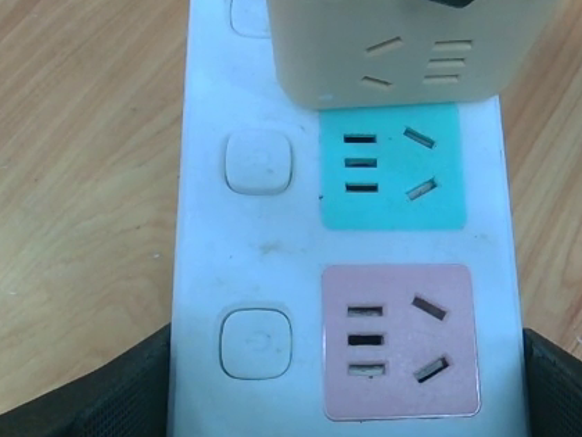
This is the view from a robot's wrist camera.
If someone looks at a mirrored copy of this photo, which side, left or right, should they search for the socket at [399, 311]?
Left.
Which is safer from a crop that removes the top part of the photo, the white power strip or the beige plug?
The white power strip.
